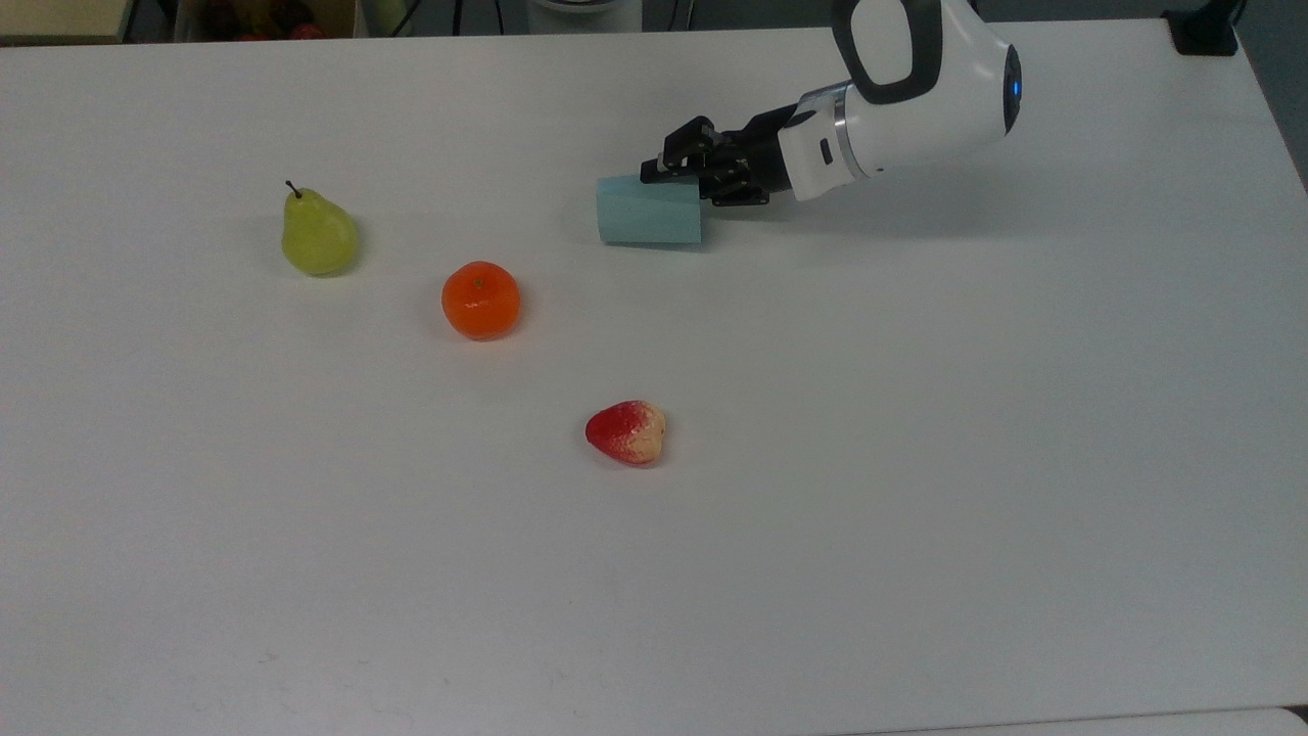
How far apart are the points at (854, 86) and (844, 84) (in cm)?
1.4
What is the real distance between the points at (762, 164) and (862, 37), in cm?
15.1
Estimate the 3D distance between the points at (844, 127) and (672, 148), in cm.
17.4
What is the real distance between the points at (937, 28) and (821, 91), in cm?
12.4
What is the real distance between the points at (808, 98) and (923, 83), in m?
0.11
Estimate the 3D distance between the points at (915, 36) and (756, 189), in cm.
25.3
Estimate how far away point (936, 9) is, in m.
0.71
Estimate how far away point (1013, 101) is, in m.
0.73
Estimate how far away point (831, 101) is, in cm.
78.2
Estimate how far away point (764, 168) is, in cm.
83.8
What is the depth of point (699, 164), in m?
0.89
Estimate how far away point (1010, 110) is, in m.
0.73
